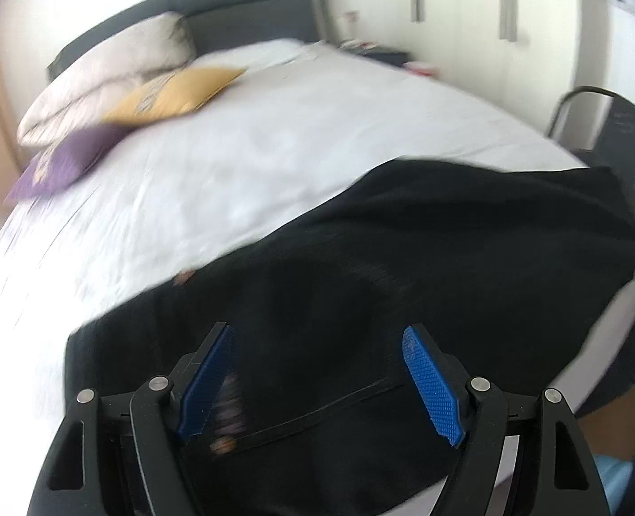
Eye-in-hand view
How much extra depth does the spot at column 422, row 96 have over the white bed at column 237, row 157, in centimeters? Answer: 18.4
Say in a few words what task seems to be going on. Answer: handling or folding clothing
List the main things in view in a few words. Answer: bed, pillows, black garment, cabinets, chair
Report the depth value at the spot at column 179, row 388. [centimeters] Answer: 6.8
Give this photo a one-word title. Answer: Bedroom
Need depth of the spot at column 349, row 446 from the camera. [centimeters] Answer: 16.0
